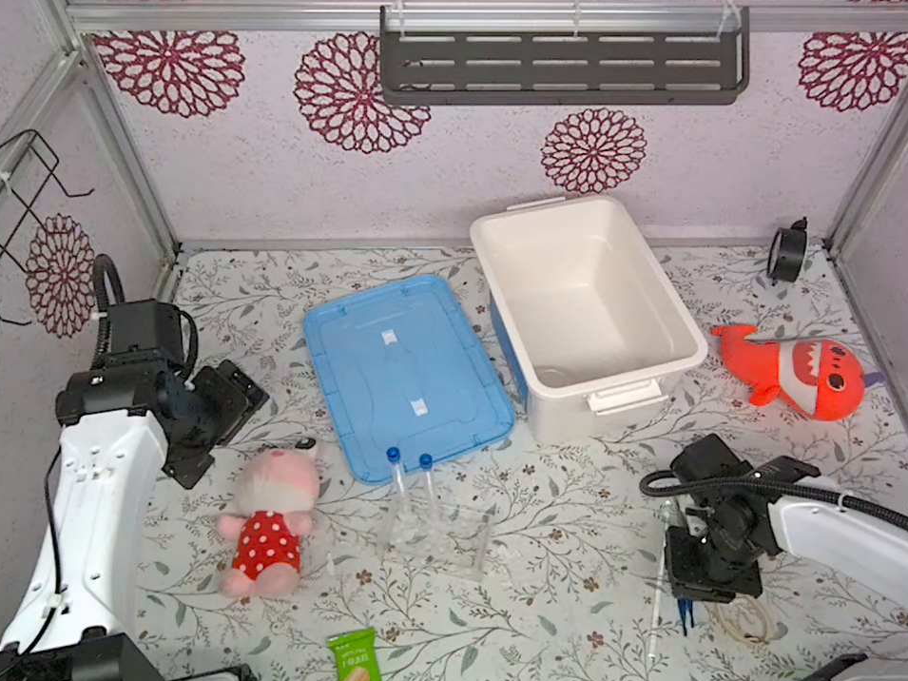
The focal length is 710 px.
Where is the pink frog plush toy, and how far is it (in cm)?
(271, 521), 85.7 cm
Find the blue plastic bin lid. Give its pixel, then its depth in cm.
(403, 380), 103.5 cm
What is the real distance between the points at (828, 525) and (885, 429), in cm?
52.9
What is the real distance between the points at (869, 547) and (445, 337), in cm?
68.6
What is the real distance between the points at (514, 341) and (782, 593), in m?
0.45
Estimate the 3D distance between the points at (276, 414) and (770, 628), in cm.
70.1
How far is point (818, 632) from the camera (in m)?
0.84
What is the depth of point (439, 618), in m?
0.85
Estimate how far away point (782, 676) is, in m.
0.80
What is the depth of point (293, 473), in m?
0.88
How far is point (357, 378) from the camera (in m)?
1.05
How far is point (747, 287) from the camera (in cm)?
118.2
